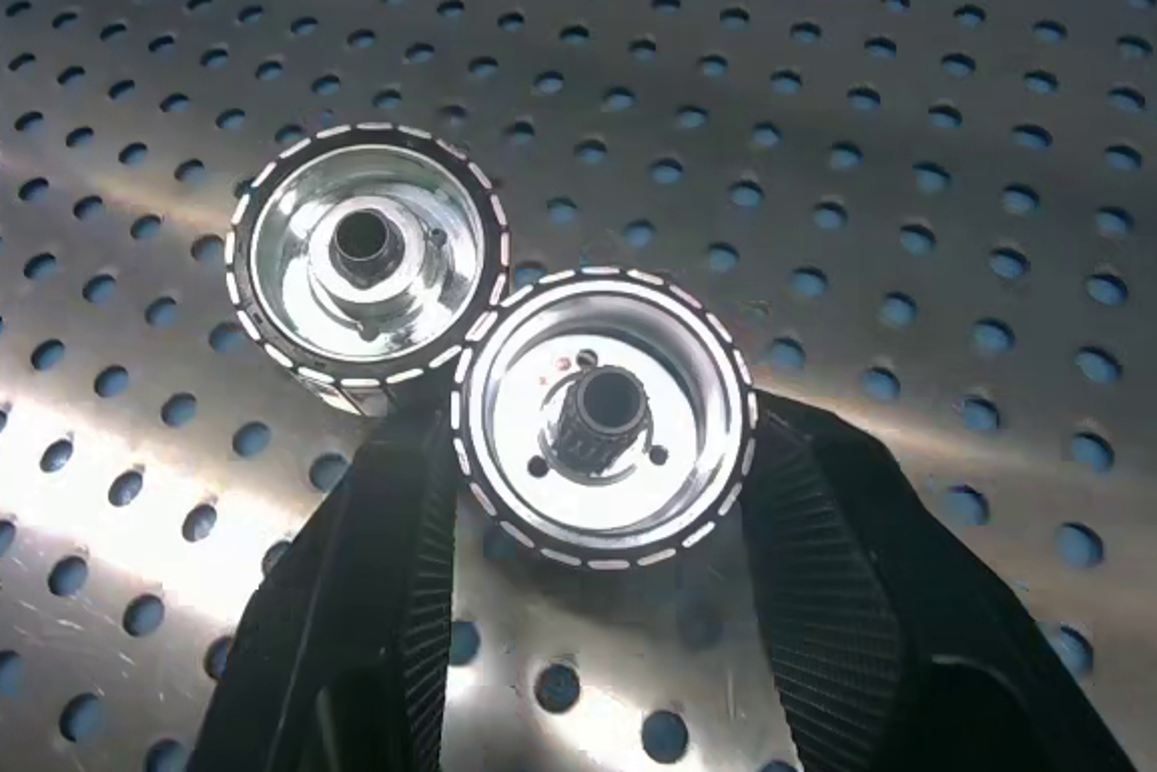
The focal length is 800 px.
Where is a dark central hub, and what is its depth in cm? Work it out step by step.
Position in the image: (606, 404)
Edge pixels: (585, 473), (620, 368)
Size in the image = sqrt((620 - 585)^2 + (473 - 368)^2) = 111 px
Physical size ≈ 1.4 cm
Depth = focal length * physical size / size in the image = 800 * 1.4 / 111 = 10.1 cm
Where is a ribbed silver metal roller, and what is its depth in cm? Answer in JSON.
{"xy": [365, 243], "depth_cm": 12.3}
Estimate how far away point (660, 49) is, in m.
0.198
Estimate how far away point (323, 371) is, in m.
0.124
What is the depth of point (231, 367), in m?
0.163
